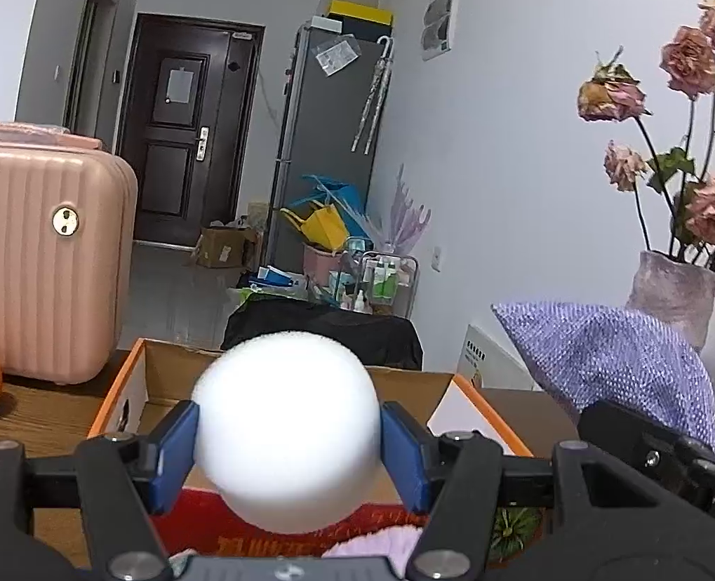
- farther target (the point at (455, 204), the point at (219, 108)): point at (219, 108)
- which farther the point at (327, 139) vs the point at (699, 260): point at (327, 139)
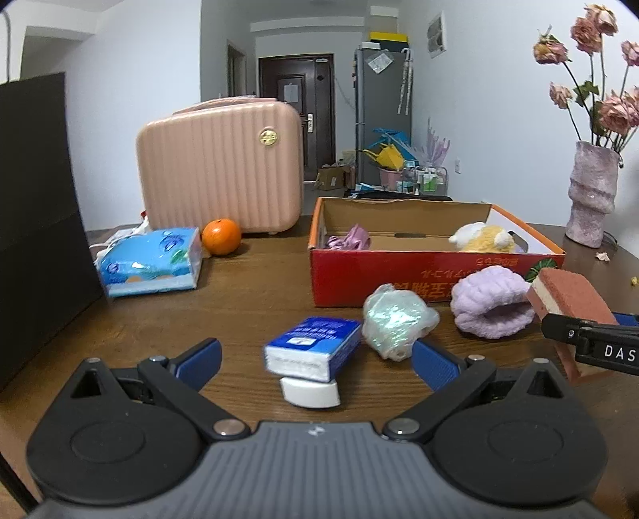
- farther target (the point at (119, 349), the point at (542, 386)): point at (119, 349)
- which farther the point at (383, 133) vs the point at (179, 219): point at (383, 133)
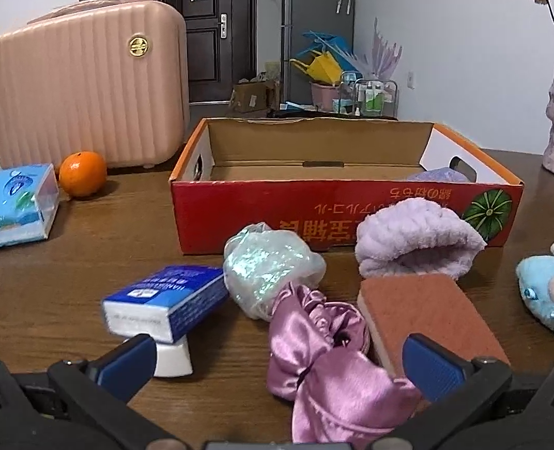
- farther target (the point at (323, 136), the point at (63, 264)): point at (323, 136)
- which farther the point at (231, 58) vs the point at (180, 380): point at (231, 58)
